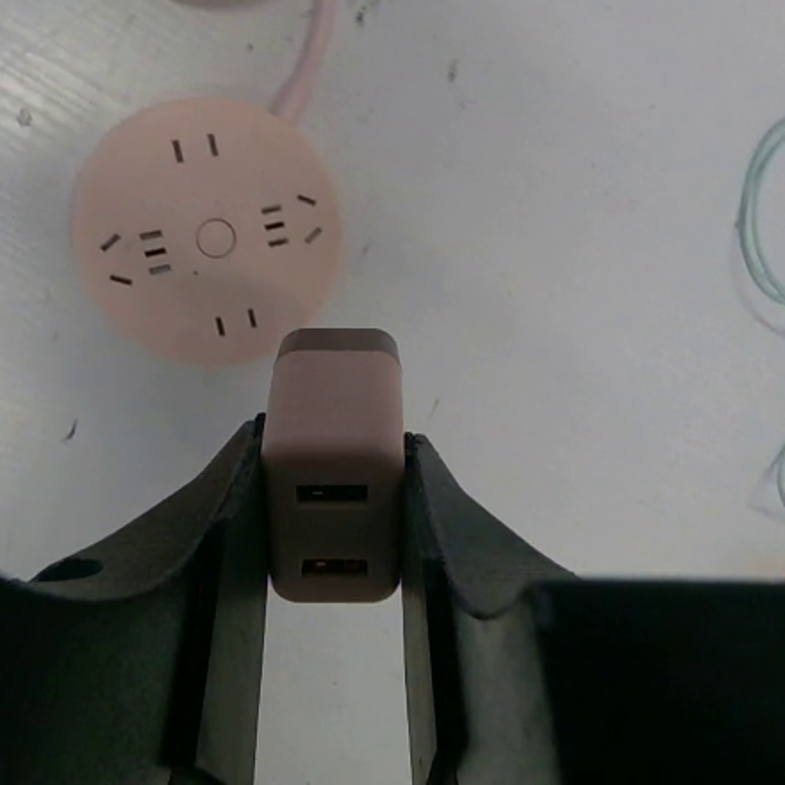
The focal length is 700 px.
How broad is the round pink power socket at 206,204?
10 cm
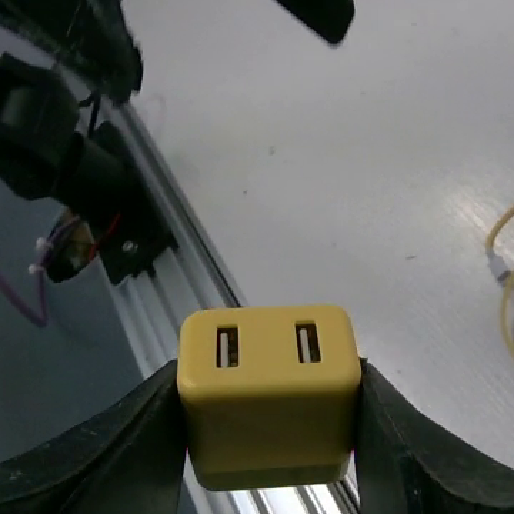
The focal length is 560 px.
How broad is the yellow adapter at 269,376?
4 cm
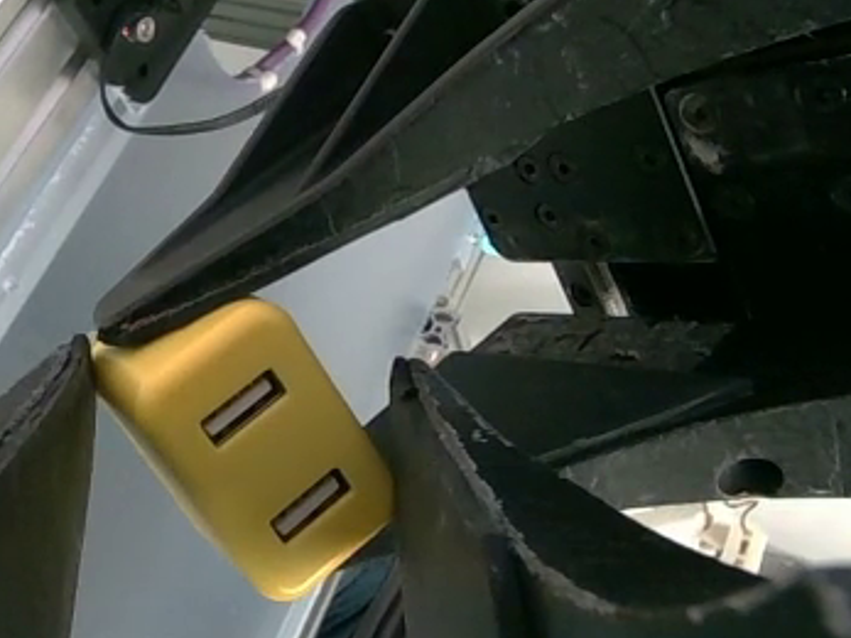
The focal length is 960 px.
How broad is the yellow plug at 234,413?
3 cm
